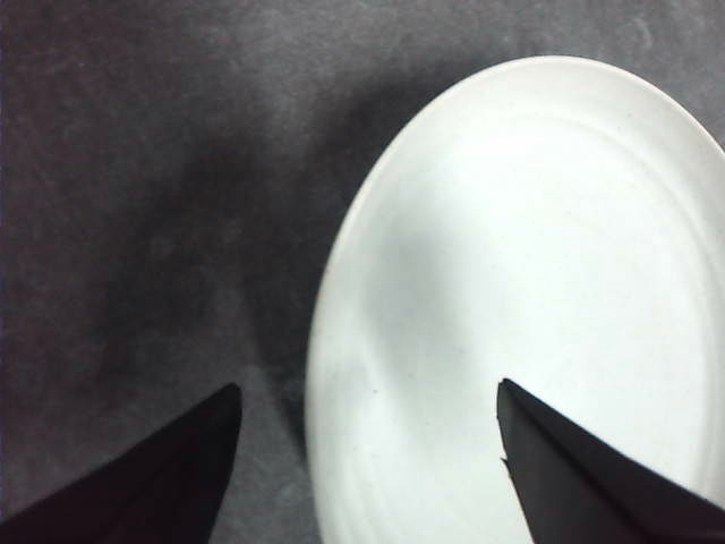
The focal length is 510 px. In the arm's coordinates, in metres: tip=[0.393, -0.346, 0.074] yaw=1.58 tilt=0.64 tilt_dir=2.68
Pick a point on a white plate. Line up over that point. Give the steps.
White plate: pixel (532, 238)
Going straight down, the gripper lands at: (344, 393)
Gap right in the picture ~ 0.073 m
Gap up in the picture ~ 0.054 m
Picture right, in the arm's axes = (cos(yaw), sin(yaw)) = (cos(1.58), sin(1.58)) = (-0.009, 1.000)
Picture up, in the arm's axes = (-sin(yaw), cos(yaw)) = (-1.000, -0.009)
Move = gap right * picture right + gap up * picture up = 0.073 * (-0.009, 1.000) + 0.054 * (-1.000, -0.009) = (-0.055, 0.073) m
New position = tip + move = (0.393, -0.346) + (-0.055, 0.073) = (0.338, -0.273) m
Length of the move = sqrt((-0.055)**2 + 0.073**2) = 0.091 m
Lined up to begin with (within 0.02 m)? 0.091 >= 0.02, so no
